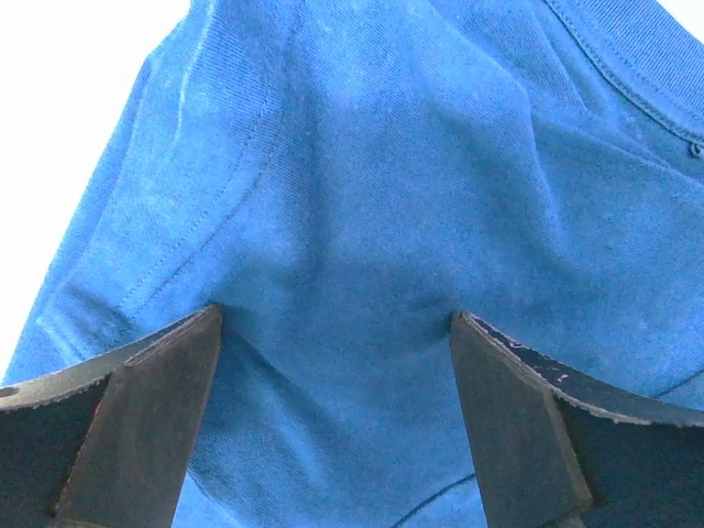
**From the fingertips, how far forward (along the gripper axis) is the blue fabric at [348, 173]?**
26 mm

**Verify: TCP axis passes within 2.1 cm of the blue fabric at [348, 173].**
nope

